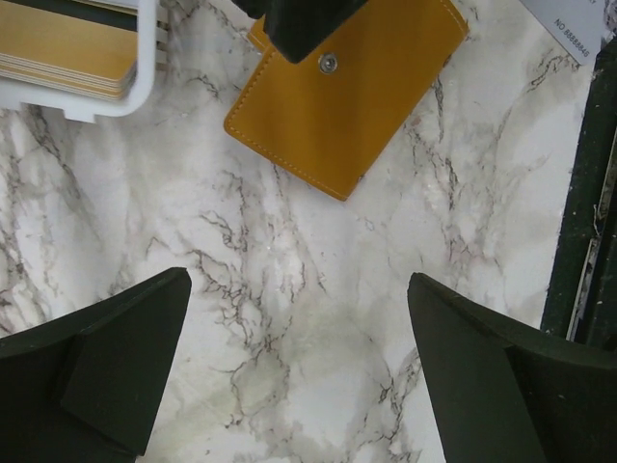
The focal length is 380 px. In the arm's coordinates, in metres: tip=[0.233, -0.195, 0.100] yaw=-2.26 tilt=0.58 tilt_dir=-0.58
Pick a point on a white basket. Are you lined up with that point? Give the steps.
White basket: pixel (82, 108)
Where the gripper would land: (311, 225)
Gap right in the image ≈ -0.101 m
Gap up in the image ≈ 0.067 m
Image right, in the arm's axes = (cos(yaw), sin(yaw)) = (cos(-2.26), sin(-2.26)) = (-0.636, -0.772)
Image up, in the arm's axes = (-sin(yaw), cos(yaw)) = (0.772, -0.636)
Move = gap right × image right + gap up × image up = -0.101 × (-0.636, -0.772) + 0.067 × (0.772, -0.636) = (0.116, 0.035) m
Target = tip + move = (0.233, -0.195) + (0.116, 0.035) = (0.349, -0.160) m
Length of the move = √(0.116² + 0.035²) = 0.121 m
Lined up (within 0.02 m)? 0.121 ≥ 0.02, so no
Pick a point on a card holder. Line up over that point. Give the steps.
Card holder: pixel (320, 116)
Where the gripper would land: (311, 225)
Gap right in the image ≈ 0.008 m
Gap up in the image ≈ 0.063 m
Image right, in the arm's axes = (cos(yaw), sin(yaw)) = (cos(-2.26), sin(-2.26)) = (-0.636, -0.772)
Image up, in the arm's axes = (-sin(yaw), cos(yaw)) = (0.772, -0.636)
Move = gap right × image right + gap up × image up = 0.008 × (-0.636, -0.772) + 0.063 × (0.772, -0.636) = (0.044, -0.046) m
Target = tip + move = (0.233, -0.195) + (0.044, -0.046) = (0.277, -0.241) m
Length of the move = √(0.044² + (-0.046)²) = 0.064 m
Already lined up (within 0.02 m)? 0.064 ≥ 0.02, so no
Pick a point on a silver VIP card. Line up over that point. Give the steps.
Silver VIP card: pixel (583, 24)
Where the gripper would land: (311, 225)
Gap right in the image ≈ 0.137 m
Gap up in the image ≈ 0.107 m
Image right, in the arm's axes = (cos(yaw), sin(yaw)) = (cos(-2.26), sin(-2.26)) = (-0.636, -0.772)
Image up, in the arm's axes = (-sin(yaw), cos(yaw)) = (0.772, -0.636)
Move = gap right × image right + gap up × image up = 0.137 × (-0.636, -0.772) + 0.107 × (0.772, -0.636) = (-0.005, -0.174) m
Target = tip + move = (0.233, -0.195) + (-0.005, -0.174) = (0.228, -0.369) m
Length of the move = √((-0.005)² + (-0.174)²) = 0.174 m
Already lined up (within 0.02 m)? 0.174 ≥ 0.02, so no
